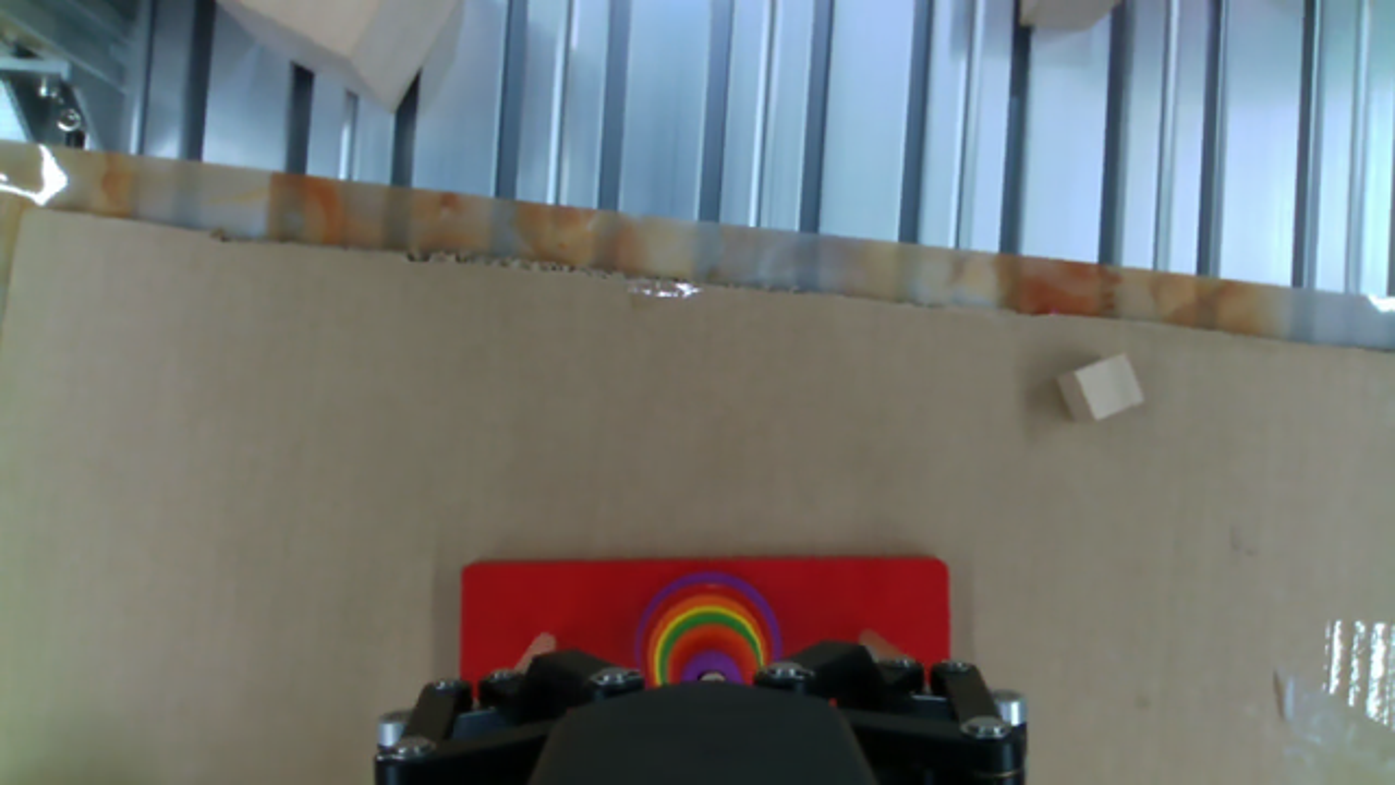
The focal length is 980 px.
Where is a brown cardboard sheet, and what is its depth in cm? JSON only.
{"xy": [312, 424], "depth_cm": 36.8}
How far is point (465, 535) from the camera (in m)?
0.369
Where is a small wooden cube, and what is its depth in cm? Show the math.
Location: (1101, 391)
Endpoints: (1091, 365), (1111, 414)
Size in the image = sqrt((1111 - 1091)^2 + (414 - 365)^2) = 53 px
True size: about 1.9 cm
Depth = focal length * true size / size in the image = 980 * 1.9 / 53 = 35.1 cm
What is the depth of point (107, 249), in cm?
36.8
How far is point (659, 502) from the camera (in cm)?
37.2
